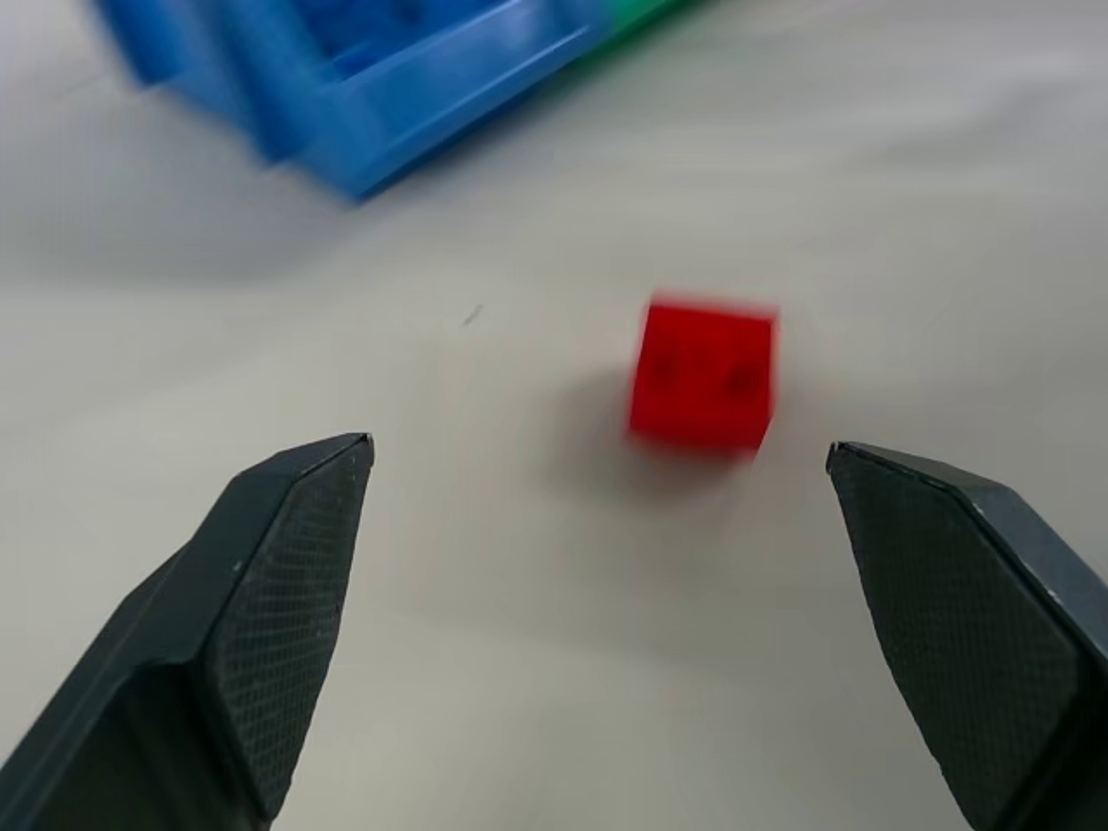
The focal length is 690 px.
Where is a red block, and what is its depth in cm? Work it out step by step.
Pixel: (702, 397)
Edges: (696, 449), (715, 303)
Span in the image = sqrt((715 - 696)**2 + (449 - 303)**2) = 147 px
True span ~ 3.6 cm
Distance = focal length * true span / span in the image = 690 * 3.6 / 147 = 16.9 cm
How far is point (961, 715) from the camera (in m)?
0.070
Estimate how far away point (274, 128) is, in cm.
24.4
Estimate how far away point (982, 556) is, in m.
0.068
